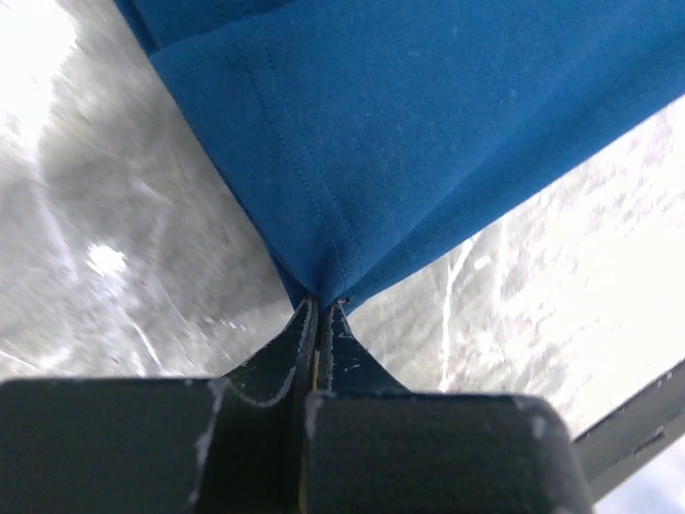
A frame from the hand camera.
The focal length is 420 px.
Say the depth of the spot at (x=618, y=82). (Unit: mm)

~174 millimeters

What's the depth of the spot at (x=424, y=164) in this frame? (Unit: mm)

~157 millimeters

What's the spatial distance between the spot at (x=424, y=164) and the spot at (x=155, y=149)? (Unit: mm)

~92 millimeters

